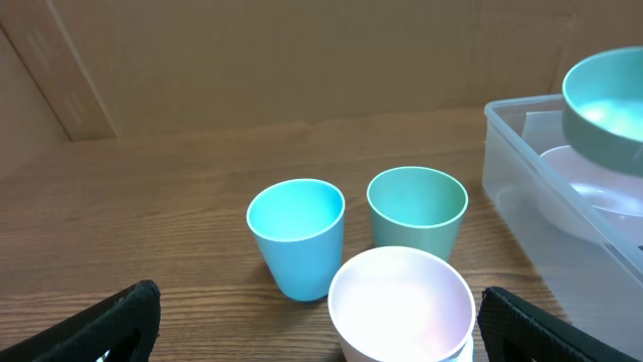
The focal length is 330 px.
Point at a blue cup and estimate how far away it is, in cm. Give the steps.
Location: (295, 210)
Edge pixels: (296, 179), (296, 300)
Size in pixels = 300 - 179 = 121 px
True size ~ 10.1 cm
Depth = focal length * true size / size in pixels = 330 * 10.1 / 121 = 27.5 cm
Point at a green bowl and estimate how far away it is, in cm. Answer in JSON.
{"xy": [604, 79], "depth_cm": 27.0}
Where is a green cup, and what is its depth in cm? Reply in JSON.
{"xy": [418, 199], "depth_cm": 29.4}
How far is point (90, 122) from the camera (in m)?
0.614
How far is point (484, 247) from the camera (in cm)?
30.7
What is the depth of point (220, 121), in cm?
60.3
